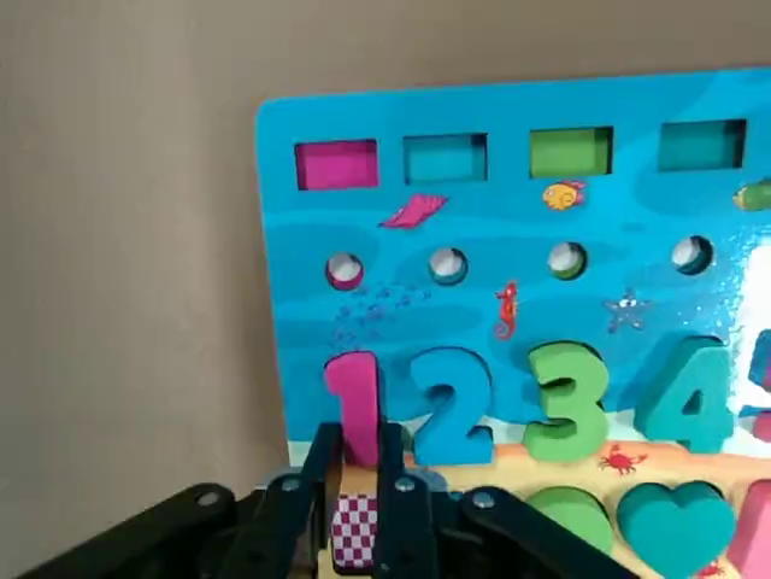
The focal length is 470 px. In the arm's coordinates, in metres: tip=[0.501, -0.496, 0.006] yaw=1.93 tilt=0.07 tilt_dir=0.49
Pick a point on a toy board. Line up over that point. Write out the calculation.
Toy board: pixel (521, 272)
Where the gripper would land: (362, 448)
Error right in the image ≈ 0.051 m
Error up in the image ≈ 0.059 m
Image right, in the arm's axes = (cos(yaw), sin(yaw)) = (cos(1.93), sin(1.93)) = (-0.352, 0.936)
Image up, in the arm's axes = (-sin(yaw), cos(yaw)) = (-0.936, -0.352)
Move = error right · image right + error up · image up = 0.051 · (-0.352, 0.936) + 0.059 · (-0.936, -0.352) = (-0.073, 0.027) m
New position = tip + move = (0.501, -0.496) + (-0.073, 0.027) = (0.428, -0.469) m
Length of the move = √((-0.073)² + 0.027²) = 0.078 m
Already lined up (within 0.02 m)? 0.078 ≥ 0.02, so no
